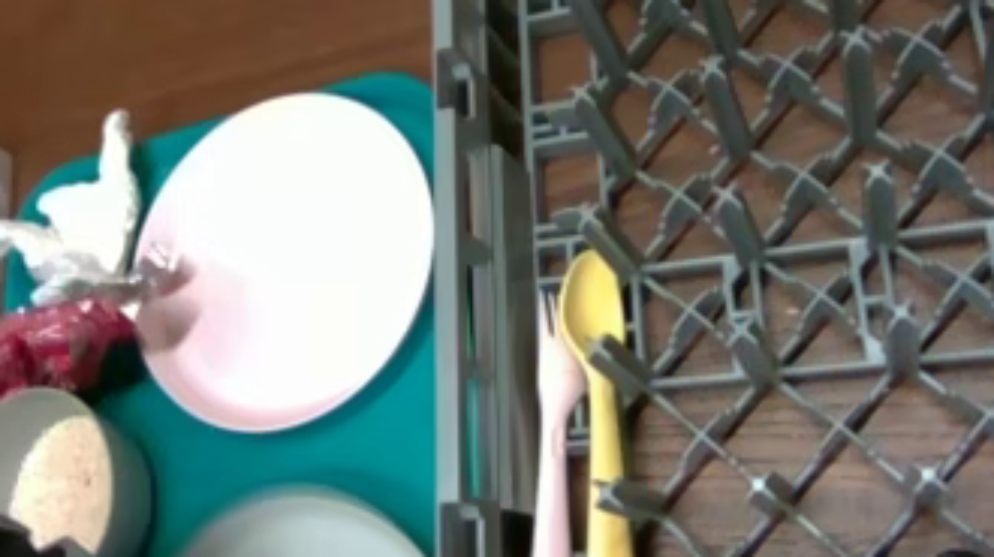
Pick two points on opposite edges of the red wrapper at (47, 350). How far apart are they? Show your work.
Actual size: about 4.4 cm
Opposite edges: (38, 307), (55, 387)
Size in the image = sqrt((55 - 38)^2 + (387 - 307)^2) = 82 px
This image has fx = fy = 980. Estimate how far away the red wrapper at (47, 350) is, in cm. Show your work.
Distance = focal length * actual size / size in the image = 980 * 4.4 / 82 = 52.6 cm
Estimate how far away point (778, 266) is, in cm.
42.2
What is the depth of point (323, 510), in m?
0.478
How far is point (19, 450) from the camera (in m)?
0.550
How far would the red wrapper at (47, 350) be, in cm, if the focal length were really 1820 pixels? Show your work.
Distance = focal length * actual size / size in the image = 1820 * 4.4 / 82 = 97.7 cm
